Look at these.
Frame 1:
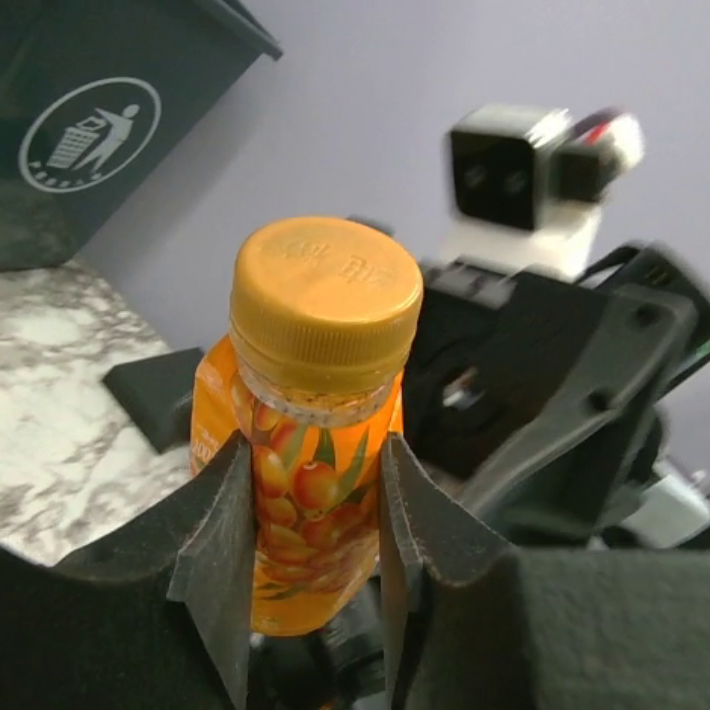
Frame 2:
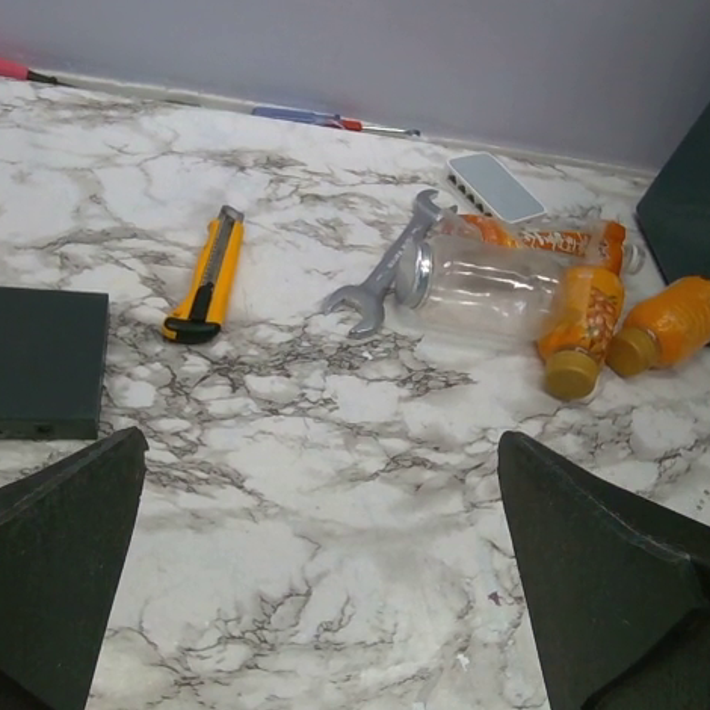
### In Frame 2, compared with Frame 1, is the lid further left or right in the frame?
Right

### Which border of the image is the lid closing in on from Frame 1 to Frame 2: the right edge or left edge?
Right edge

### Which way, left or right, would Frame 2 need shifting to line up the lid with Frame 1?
Left

